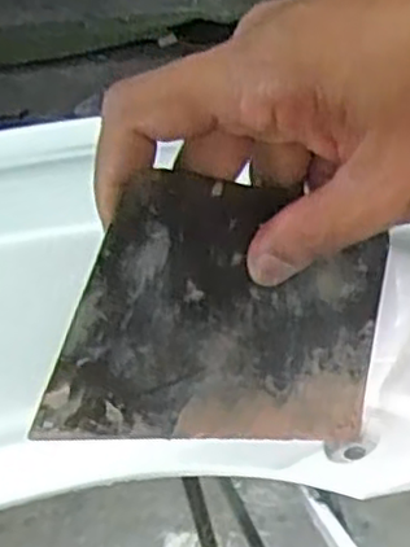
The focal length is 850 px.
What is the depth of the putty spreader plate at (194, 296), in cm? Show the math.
Edges: (29, 436), (387, 237)
Physical size ≈ 15.3 cm
Apparent size = sqrt((387 - 29)^2 + (436 - 237)^2) = 410 px
Depth = focal length * physical size / apparent size = 850 * 15.3 / 410 = 31.7 cm
